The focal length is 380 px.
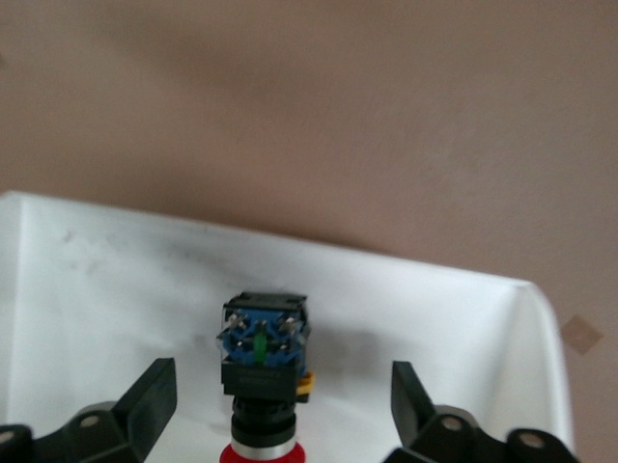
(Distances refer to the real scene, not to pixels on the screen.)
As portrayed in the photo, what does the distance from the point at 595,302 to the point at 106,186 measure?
42.9 centimetres

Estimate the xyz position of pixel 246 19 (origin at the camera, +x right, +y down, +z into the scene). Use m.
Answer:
(-0.053, -0.174, 0.302)

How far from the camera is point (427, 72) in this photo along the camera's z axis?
0.29 m

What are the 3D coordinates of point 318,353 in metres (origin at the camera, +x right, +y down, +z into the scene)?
(0.004, 0.070, 0.215)

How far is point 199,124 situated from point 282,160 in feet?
0.25

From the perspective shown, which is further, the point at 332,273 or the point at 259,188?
the point at 259,188

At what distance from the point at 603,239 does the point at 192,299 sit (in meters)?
0.32

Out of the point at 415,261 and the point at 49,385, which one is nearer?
the point at 49,385

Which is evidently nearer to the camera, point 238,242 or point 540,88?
point 238,242

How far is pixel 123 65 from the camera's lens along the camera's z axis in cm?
31.5

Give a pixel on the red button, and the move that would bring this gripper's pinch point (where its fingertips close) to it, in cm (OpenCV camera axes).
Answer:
(263, 363), offset (-1.3, 0.4, 2.0)

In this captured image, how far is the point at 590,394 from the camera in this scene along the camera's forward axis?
0.32 meters

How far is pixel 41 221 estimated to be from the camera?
201 mm

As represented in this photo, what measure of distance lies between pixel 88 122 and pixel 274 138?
0.545ft

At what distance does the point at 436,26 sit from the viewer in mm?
290

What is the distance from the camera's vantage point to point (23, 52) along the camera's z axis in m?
0.32

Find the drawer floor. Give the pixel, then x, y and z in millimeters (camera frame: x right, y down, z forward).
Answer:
(116, 280), at (-112, 27, 214)

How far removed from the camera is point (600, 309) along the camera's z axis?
30.6cm

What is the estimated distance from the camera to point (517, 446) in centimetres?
9.5
